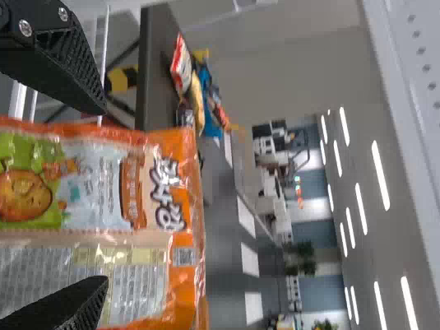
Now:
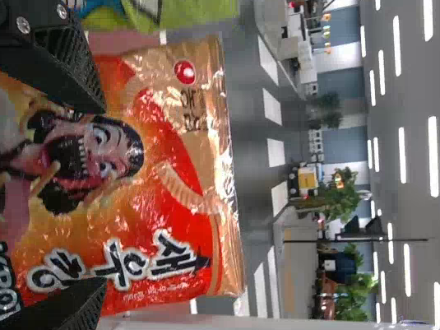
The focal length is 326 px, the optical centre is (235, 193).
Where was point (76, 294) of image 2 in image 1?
on the gripper
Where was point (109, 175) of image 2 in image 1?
out of view
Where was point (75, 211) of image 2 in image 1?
out of view
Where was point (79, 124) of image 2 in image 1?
out of view
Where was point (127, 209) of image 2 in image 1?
out of view
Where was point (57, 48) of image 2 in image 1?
on the gripper
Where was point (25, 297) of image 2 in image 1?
out of view
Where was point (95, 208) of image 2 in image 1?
out of view
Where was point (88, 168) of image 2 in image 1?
out of view
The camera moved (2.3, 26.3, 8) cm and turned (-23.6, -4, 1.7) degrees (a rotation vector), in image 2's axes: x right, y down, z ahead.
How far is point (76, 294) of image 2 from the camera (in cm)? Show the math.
In image 1: it moves with the camera, so can't triangulate
Depth by eye ≈ 14.1 cm
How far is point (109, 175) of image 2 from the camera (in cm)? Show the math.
In image 1: out of view, so can't triangulate
Depth by eye ≈ 16.6 cm
